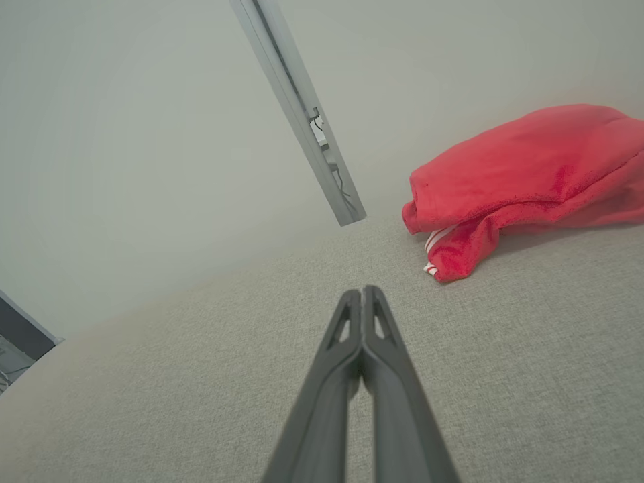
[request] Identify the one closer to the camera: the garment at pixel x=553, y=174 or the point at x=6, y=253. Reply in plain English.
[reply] Weighing the garment at pixel x=553, y=174 against the point at x=6, y=253 for camera distance, the nearer is the garment at pixel x=553, y=174.
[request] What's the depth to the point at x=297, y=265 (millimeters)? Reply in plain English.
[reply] The camera sees the point at x=297, y=265 at a depth of 418 mm.
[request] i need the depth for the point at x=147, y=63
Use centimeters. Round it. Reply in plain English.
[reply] The range from the camera to the point at x=147, y=63 is 64 cm.
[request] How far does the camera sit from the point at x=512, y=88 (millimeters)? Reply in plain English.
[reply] The range from the camera to the point at x=512, y=88 is 579 mm.
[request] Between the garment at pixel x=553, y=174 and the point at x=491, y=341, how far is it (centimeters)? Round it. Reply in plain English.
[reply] The Euclidean distance from the point at x=491, y=341 to the garment at pixel x=553, y=174 measures 15 cm.
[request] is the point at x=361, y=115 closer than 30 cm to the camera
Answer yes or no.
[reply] No.
